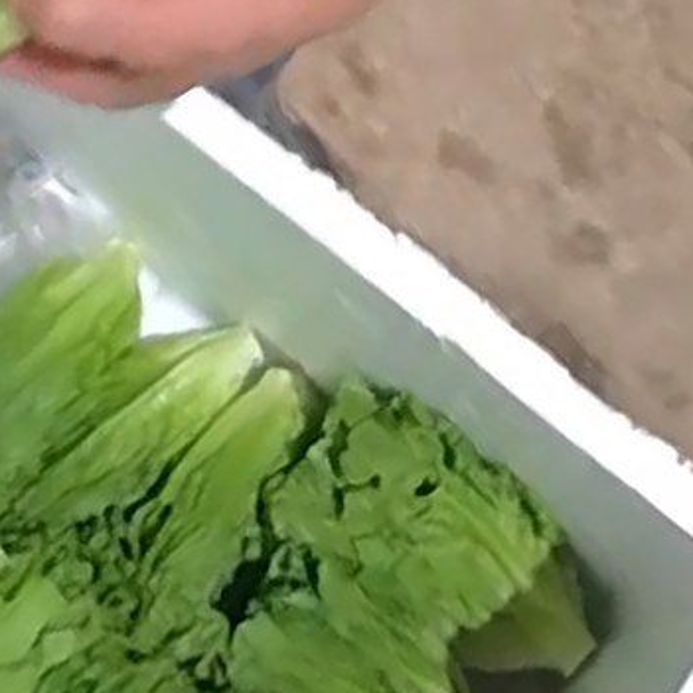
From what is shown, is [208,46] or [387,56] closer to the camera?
[208,46]

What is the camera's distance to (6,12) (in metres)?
0.358

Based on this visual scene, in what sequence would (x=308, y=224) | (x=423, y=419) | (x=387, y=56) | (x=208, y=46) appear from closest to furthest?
1. (x=208, y=46)
2. (x=308, y=224)
3. (x=423, y=419)
4. (x=387, y=56)

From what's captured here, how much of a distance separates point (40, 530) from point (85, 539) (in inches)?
1.16

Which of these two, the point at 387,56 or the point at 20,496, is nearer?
the point at 20,496

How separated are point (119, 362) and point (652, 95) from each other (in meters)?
0.491

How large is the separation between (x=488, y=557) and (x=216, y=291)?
246 millimetres

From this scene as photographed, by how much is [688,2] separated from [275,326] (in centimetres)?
48.1

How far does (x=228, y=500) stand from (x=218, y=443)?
0.046 m

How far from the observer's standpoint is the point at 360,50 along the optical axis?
38.40 inches

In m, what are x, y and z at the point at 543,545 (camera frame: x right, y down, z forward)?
(0.109, 0.110, 0.712)

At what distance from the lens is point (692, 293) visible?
93.4 cm

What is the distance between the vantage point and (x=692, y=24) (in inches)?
40.13

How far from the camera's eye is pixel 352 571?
2.380 feet

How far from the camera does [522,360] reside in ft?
1.979

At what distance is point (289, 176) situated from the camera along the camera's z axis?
619 mm

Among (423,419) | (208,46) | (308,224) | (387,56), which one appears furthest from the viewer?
(387,56)

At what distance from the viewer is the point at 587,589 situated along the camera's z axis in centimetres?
74.0

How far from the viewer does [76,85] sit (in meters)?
0.391

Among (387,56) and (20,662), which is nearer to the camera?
(20,662)

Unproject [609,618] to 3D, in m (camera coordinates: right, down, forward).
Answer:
(0.149, 0.155, 0.740)

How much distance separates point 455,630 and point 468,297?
0.224 metres

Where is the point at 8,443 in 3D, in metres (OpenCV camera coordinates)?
(-0.201, 0.058, 0.729)
